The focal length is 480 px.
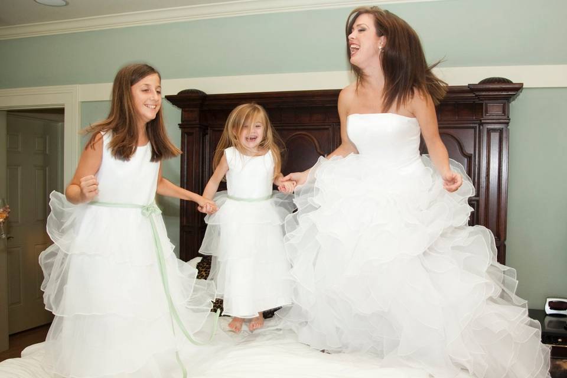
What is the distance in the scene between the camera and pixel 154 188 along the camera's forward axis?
204 cm

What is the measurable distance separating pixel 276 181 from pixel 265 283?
1.76 feet

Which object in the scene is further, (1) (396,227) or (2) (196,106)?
(2) (196,106)

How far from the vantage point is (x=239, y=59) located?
12.0 ft

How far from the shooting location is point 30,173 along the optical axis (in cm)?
495

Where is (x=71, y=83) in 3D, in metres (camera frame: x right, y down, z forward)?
(-1.79, -0.89, 4.09)

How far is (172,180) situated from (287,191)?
1643 millimetres

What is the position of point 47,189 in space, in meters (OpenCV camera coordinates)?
(-2.51, 0.01, 5.16)

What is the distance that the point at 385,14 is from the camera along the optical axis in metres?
2.10

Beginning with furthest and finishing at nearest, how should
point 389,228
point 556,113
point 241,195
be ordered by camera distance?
point 556,113
point 241,195
point 389,228

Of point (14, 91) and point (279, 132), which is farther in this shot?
point (14, 91)

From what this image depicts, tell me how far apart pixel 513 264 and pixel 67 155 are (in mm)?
3517

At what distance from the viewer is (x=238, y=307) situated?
2395 mm

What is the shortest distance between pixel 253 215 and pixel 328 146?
1.09 m

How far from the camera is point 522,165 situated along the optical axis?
3.13m

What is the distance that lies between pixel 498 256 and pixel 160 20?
2998mm

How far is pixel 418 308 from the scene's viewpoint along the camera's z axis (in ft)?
5.95

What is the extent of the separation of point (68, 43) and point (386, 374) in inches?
147

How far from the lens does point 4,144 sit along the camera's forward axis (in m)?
4.49

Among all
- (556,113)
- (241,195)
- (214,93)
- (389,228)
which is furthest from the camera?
(214,93)

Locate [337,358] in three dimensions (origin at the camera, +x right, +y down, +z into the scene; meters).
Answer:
(0.22, 0.68, 1.96)

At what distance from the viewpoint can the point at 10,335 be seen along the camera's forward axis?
15.5ft

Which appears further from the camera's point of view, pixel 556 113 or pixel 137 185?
pixel 556 113
